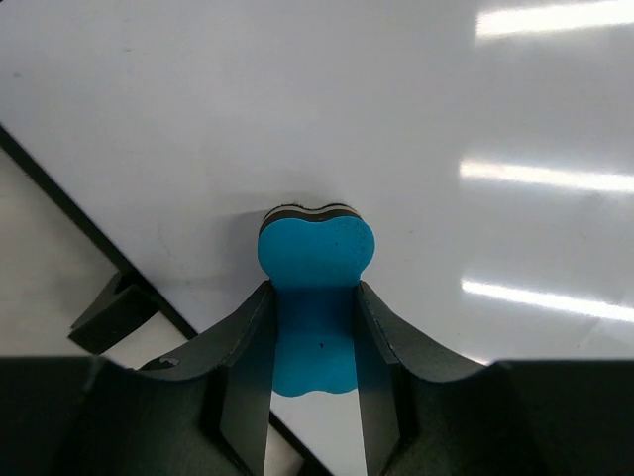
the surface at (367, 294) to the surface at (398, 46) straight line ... 0.082 meters.
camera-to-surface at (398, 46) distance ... 0.127 meters.
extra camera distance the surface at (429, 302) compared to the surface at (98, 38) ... 0.048 meters.
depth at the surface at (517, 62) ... 0.133 meters.
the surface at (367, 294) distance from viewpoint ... 0.126 meters.
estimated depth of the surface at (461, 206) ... 0.150 meters.
